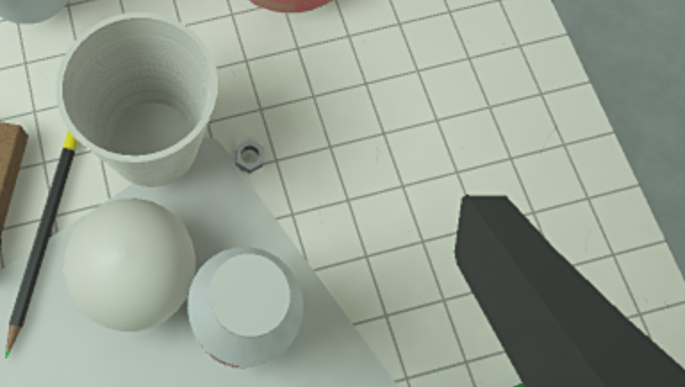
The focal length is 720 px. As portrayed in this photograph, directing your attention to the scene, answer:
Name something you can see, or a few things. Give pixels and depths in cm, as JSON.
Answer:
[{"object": "nut", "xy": [250, 147], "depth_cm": 41.2}, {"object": "ball", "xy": [129, 264], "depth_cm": 32.6}, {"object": "bottle", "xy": [245, 307], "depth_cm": 26.8}, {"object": "cup", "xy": [138, 95], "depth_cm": 39.8}, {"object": "pencil", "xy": [41, 241], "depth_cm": 37.7}]

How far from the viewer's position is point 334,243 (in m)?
0.413

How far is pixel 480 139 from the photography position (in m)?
0.443

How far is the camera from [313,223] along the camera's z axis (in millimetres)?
414

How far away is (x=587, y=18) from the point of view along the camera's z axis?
1.311m

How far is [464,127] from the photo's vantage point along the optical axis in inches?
17.46

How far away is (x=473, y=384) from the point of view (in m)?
0.408

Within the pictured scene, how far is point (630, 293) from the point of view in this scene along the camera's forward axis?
0.435 meters

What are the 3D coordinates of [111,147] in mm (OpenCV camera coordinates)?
(-133, -26, 399)

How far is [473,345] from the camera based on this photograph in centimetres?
41.3
